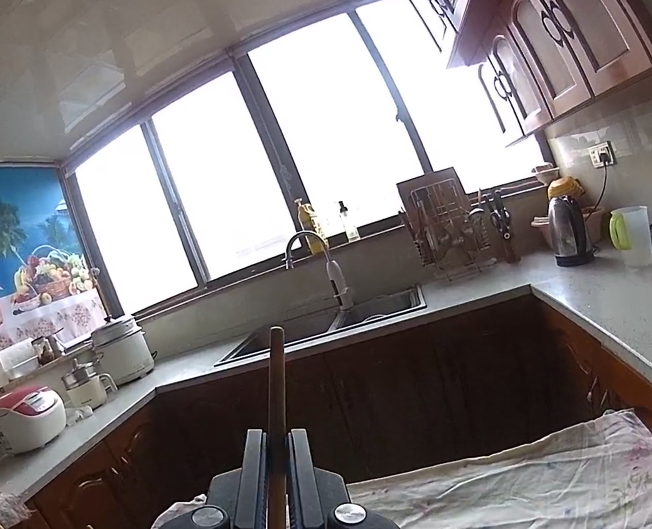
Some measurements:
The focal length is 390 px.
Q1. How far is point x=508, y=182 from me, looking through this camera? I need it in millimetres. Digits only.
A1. 1725

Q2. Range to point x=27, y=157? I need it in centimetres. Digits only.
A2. 182.3

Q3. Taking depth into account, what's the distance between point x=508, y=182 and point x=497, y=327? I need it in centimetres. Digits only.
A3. 93.5

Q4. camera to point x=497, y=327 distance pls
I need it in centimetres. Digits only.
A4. 111.0

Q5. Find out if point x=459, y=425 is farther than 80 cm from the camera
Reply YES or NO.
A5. YES.

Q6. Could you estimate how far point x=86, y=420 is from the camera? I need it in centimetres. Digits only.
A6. 118.4

